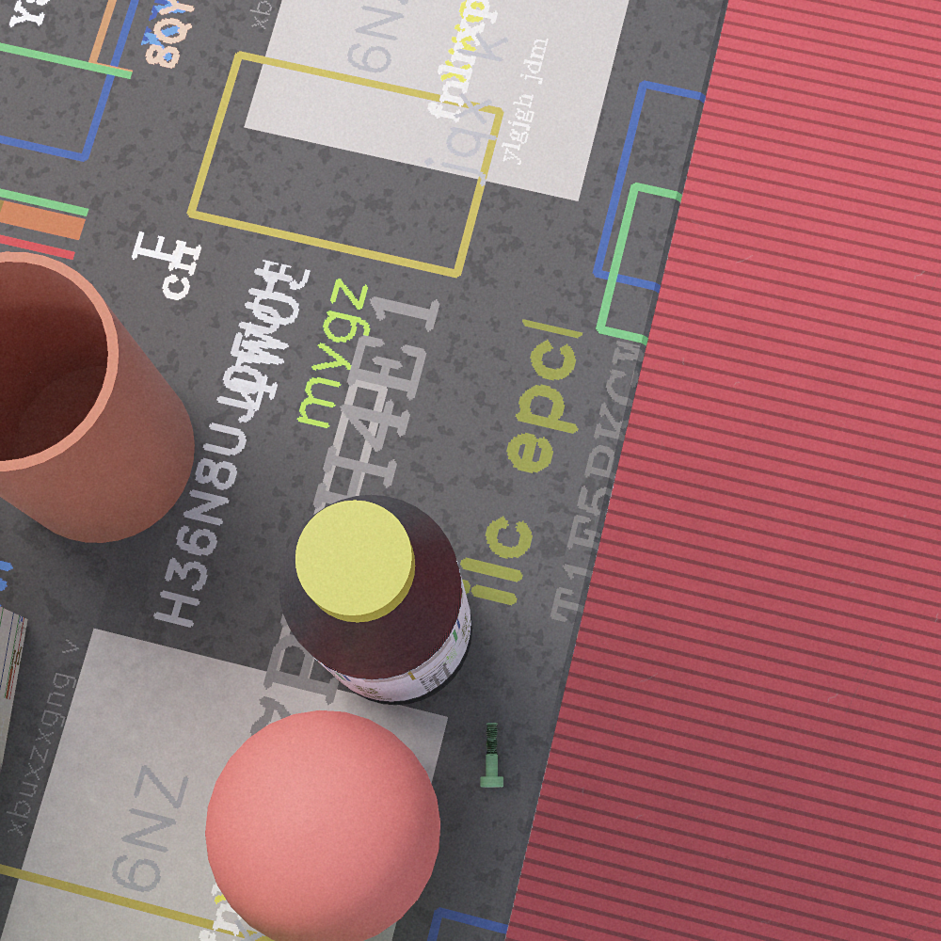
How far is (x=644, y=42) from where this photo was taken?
615 mm

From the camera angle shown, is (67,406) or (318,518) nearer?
(318,518)

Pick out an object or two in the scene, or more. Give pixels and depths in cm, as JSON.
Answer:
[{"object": "ball", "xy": [322, 828], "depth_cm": 48.6}]

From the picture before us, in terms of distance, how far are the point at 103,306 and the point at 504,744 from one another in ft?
0.643

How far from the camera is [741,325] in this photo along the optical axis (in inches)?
60.92

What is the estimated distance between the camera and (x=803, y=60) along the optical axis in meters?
1.603

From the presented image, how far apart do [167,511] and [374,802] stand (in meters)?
0.144

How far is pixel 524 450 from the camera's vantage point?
1.911ft

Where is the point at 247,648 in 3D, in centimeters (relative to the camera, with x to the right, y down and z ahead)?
(-7.5, 6.0, 57.1)

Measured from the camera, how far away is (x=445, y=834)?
0.555 metres

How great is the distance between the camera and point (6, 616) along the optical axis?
552 mm

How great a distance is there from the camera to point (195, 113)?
615 mm

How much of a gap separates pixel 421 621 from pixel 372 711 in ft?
0.371

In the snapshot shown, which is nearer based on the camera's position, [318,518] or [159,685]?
[318,518]

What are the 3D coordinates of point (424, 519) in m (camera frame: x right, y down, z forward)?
(-0.013, 0.014, 0.474)

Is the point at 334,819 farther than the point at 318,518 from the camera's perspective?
Yes

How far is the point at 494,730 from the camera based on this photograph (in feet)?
1.826

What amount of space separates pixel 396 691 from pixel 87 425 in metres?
0.125
